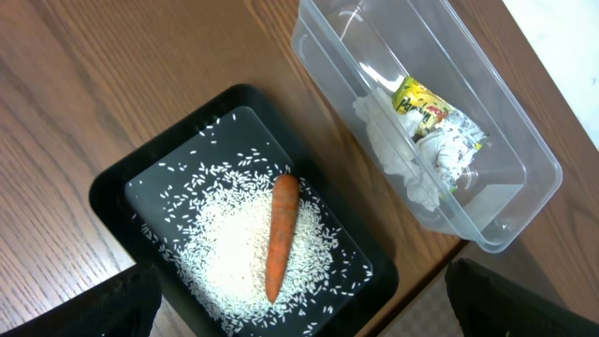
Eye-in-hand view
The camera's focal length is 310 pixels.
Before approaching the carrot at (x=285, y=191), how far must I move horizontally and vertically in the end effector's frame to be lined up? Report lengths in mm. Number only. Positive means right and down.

[-15, 85]

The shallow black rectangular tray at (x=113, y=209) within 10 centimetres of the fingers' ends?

Nope.

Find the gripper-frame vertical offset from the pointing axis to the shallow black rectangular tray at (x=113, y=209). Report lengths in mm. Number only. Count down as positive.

89

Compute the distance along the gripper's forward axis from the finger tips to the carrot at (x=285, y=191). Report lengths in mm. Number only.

198

